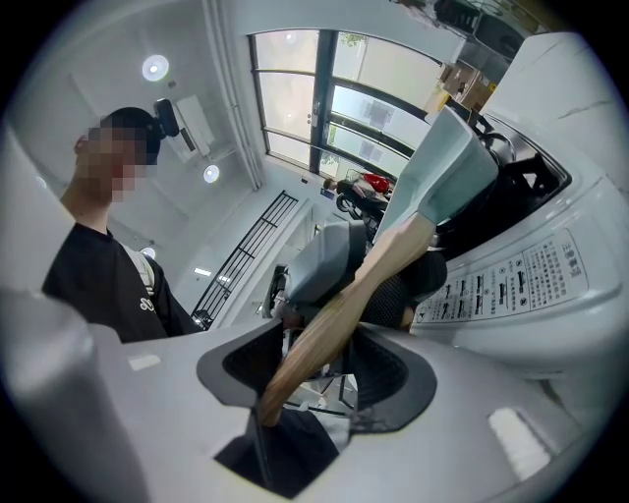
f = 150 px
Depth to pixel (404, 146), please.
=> ~7.4 ft
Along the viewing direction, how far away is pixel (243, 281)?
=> ~12.9 ft
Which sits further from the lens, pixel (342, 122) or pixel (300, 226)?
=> pixel (300, 226)
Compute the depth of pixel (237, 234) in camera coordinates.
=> ~15.5 ft
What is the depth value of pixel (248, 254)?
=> ~14.3 ft
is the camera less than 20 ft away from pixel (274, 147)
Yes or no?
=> yes
